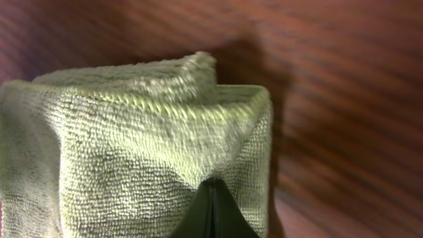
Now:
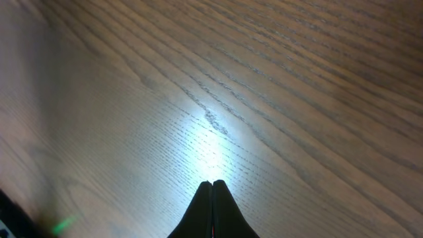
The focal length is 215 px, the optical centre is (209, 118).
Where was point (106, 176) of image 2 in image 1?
out of view
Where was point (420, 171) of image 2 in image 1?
out of view
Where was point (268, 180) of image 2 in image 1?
out of view
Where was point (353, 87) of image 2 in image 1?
[385, 204]
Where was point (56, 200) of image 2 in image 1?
out of view
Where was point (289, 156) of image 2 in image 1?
out of view
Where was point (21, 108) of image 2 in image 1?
out of view
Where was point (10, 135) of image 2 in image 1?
out of view
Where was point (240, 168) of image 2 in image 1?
out of view
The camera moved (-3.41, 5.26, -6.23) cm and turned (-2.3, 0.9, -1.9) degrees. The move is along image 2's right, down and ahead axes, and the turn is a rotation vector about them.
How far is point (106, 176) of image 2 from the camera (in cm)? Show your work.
Match in image 1: out of view, so can't triangulate
Depth ≈ 28.4 cm
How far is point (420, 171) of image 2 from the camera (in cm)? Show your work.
Match in image 1: out of view, so can't triangulate
Depth ≈ 14.0 cm
